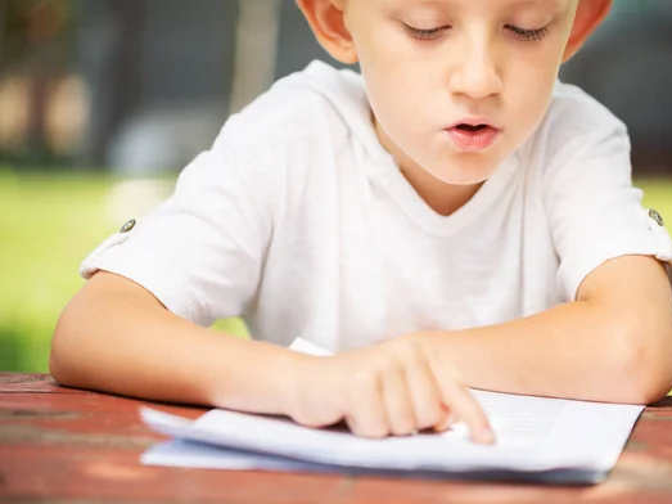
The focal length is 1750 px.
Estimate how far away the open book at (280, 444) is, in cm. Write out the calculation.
Opposite edges: (143, 421), (627, 440)
Physical span ≈ 19.9 cm
Span in pixels = √((627 − 143)² + (440 − 421)²) = 484 px
Distance = focal length × physical span ÷ span in pixels = 1750 × 19.9 ÷ 484 = 72.0 cm
